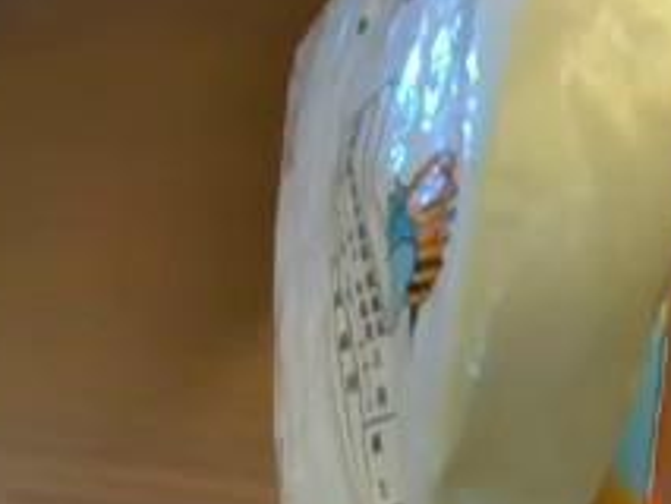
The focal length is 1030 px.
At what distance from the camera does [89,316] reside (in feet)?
1.286

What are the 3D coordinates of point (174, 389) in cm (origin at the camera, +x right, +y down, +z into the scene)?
(-5.6, 4.9, 37.7)

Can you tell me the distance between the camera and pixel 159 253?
1.258ft

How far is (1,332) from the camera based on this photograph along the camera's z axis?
1.330ft

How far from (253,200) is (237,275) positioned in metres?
0.028

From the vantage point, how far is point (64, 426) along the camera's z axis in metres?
0.392

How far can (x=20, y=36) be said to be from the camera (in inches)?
16.26

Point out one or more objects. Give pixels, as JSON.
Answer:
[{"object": "pouch", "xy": [524, 155]}]

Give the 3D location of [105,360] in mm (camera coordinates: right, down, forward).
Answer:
(-83, 40, 388)

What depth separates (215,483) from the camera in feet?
1.209

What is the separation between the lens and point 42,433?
39.5cm

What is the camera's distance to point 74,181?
0.399m
